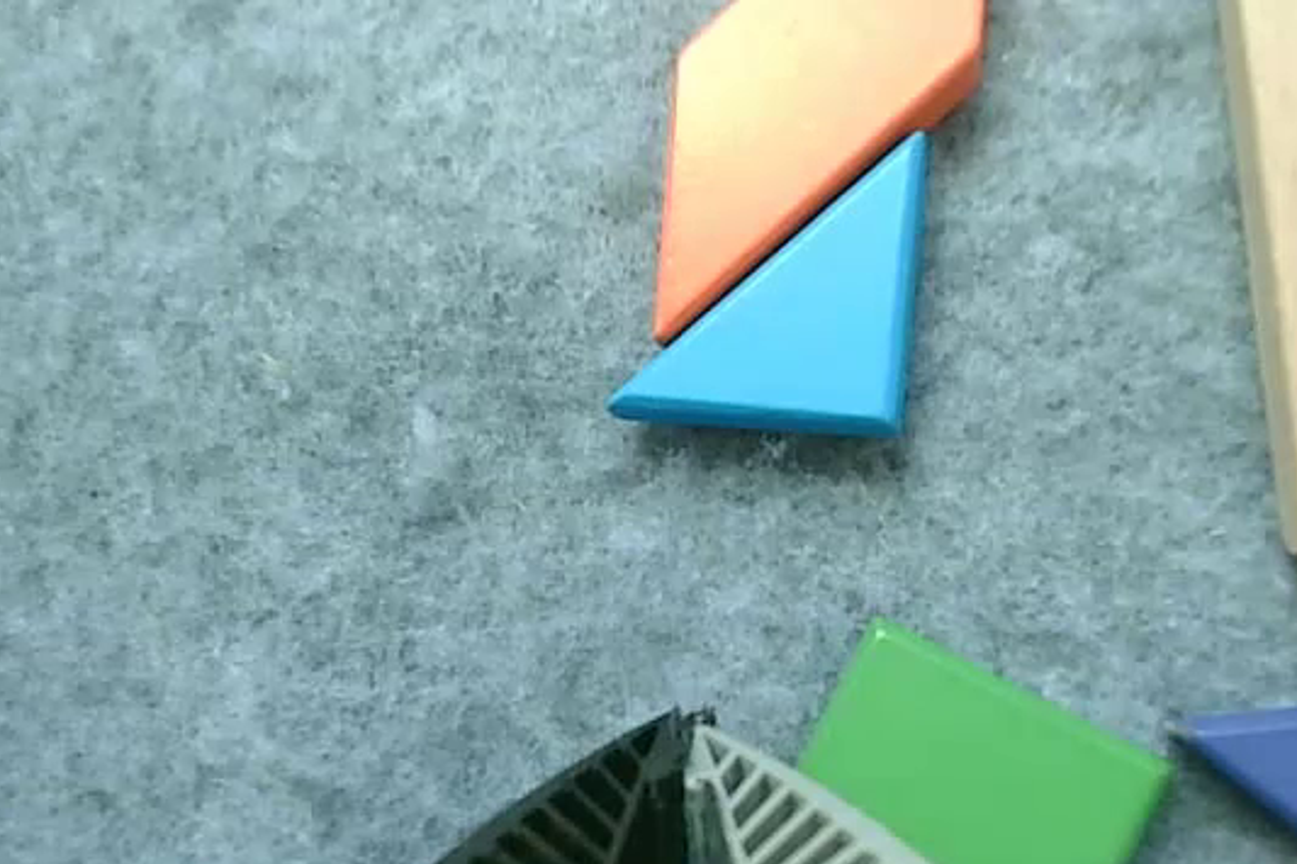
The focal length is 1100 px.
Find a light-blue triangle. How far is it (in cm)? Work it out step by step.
Pixel: (804, 351)
Edges: (760, 265), (900, 425)
Size in pixels = √((900 - 760)² + (425 - 265)²) = 213 px
Physical size ≈ 2.5 cm
Depth = focal length · physical size / size in pixels = 1100 · 2.5 / 213 = 12.9 cm
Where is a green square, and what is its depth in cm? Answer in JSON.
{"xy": [1030, 804], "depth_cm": 11.8}
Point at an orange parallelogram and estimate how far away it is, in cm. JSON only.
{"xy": [799, 91], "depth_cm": 12.6}
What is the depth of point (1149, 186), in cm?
12.7
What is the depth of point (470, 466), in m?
0.140
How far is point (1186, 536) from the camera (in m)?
0.125
